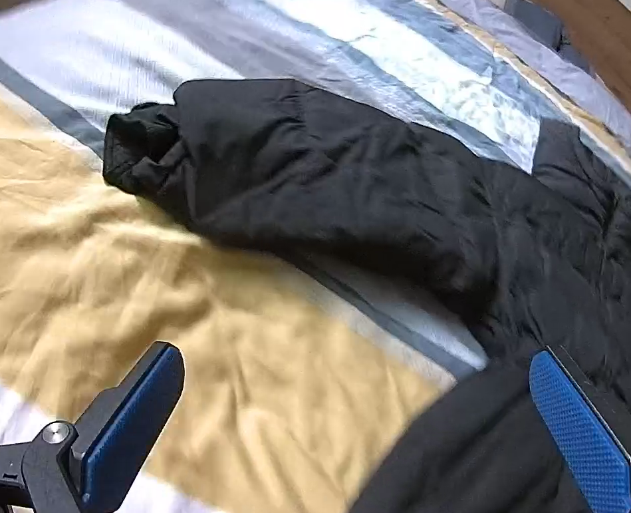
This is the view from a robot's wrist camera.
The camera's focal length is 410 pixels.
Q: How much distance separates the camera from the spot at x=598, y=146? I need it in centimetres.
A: 105.7 centimetres
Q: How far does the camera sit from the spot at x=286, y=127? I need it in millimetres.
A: 315 millimetres
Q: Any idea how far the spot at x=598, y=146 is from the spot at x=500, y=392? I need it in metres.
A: 1.203 metres
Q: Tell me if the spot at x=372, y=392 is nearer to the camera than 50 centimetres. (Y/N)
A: Y
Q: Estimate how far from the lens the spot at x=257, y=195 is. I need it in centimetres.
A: 28.3 centimetres
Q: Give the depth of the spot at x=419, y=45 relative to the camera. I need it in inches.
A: 30.1 inches
